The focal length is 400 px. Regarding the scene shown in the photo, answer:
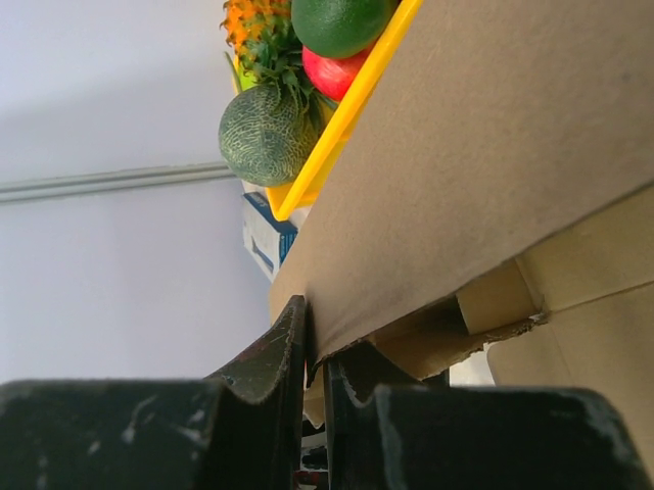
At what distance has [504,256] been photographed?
0.202 feet

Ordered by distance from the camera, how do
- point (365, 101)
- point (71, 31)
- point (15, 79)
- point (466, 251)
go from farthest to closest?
point (15, 79)
point (71, 31)
point (365, 101)
point (466, 251)

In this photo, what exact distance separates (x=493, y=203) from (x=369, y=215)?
0.044 m

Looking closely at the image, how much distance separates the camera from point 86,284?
730 millimetres

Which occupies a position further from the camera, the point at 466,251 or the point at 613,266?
the point at 613,266

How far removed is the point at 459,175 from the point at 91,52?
0.617 metres

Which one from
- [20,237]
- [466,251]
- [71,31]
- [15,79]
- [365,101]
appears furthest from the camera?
[20,237]

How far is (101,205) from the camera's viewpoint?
0.788 meters

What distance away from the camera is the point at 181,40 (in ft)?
1.811

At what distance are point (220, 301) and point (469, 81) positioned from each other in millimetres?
782

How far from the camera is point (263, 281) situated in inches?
33.56

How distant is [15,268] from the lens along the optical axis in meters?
0.698

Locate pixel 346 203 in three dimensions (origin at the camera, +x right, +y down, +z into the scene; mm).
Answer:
(6, -14, 121)

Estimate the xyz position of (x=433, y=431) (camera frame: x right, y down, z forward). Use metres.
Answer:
(0.008, 0.014, 0.031)

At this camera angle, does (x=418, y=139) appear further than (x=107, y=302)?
No

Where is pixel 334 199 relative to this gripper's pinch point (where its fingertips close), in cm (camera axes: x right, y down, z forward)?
(0.6, -3.6, -1.8)

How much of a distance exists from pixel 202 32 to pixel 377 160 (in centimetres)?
55.6

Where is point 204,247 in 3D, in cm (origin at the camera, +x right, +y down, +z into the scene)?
(-25.4, -0.2, 83.3)

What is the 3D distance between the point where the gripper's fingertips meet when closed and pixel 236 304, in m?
0.696

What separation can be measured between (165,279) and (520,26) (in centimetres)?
80.5

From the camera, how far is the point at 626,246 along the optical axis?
21.7 centimetres

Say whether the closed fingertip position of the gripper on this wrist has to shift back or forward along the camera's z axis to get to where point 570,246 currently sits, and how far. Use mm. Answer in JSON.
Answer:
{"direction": "forward", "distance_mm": 93}

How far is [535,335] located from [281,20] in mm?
373

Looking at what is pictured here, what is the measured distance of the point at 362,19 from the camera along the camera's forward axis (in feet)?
0.838

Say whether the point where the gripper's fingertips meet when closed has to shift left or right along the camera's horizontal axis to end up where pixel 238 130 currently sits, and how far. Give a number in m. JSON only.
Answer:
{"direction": "left", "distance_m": 0.094}

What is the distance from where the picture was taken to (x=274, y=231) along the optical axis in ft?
2.085

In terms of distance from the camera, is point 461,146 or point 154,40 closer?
point 461,146
